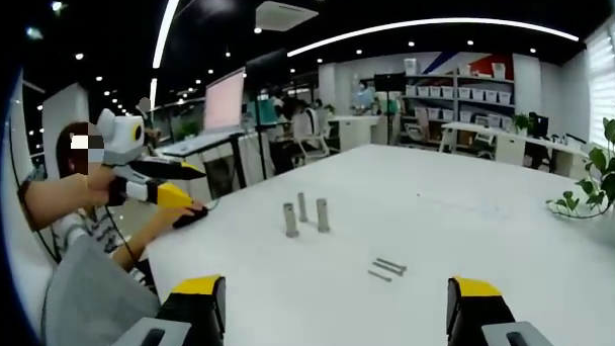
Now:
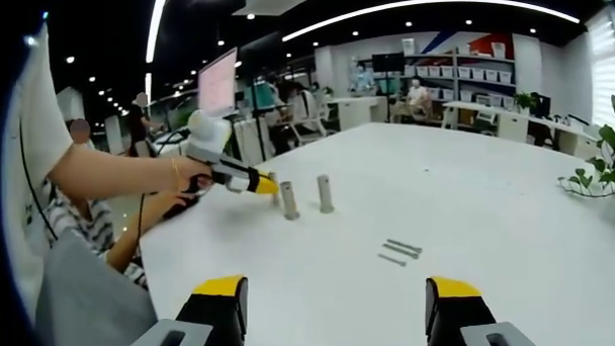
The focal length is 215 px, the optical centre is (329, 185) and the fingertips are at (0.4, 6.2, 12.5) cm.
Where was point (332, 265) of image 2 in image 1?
[326, 279]
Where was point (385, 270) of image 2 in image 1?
[373, 286]
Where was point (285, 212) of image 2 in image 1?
[286, 231]
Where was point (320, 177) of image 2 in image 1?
[318, 200]
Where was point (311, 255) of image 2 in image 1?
[307, 269]
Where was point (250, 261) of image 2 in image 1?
[248, 274]
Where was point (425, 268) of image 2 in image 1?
[409, 284]
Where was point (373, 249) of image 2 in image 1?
[364, 266]
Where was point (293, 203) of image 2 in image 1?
[294, 223]
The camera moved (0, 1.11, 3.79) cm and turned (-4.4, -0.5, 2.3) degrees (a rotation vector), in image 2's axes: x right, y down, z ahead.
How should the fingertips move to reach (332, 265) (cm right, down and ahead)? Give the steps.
Match in image 1: (326, 279)
Lens distortion: small
With the camera's turn undone = (326, 279) rotated by (4.4, 0.5, -2.3) degrees = (331, 260)
Parallax in y = 260 − 265 = -5 px, too small to triangulate
Depth by eye ≈ 25.6 cm
Right of the camera ≈ 0.3 cm
Down from the camera ≈ 9.9 cm
Offset = (right, down, depth) − fingertips = (0.3, 9.9, 25.6) − (0.4, 6.2, 12.5) = (-0.1, 3.7, 13.1) cm
Would the fingertips close on that exact spot? no
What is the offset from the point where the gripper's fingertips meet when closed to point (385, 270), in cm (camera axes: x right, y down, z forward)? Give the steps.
Match in image 1: (373, 286)
Lens distortion: small
With the camera's turn undone = (373, 286) rotated by (4.4, 0.5, -2.3) degrees = (377, 265)
Parallax in x = 377 − 385 = -8 px, too small to triangulate
Depth by eye ≈ 23.7 cm
Right of the camera ≈ 6.6 cm
Down from the camera ≈ 10.1 cm
Offset = (right, down, depth) − fingertips = (6.6, 10.1, 23.7) − (0.4, 6.2, 12.5) = (6.2, 3.9, 11.2) cm
Would the fingertips close on that exact spot? no
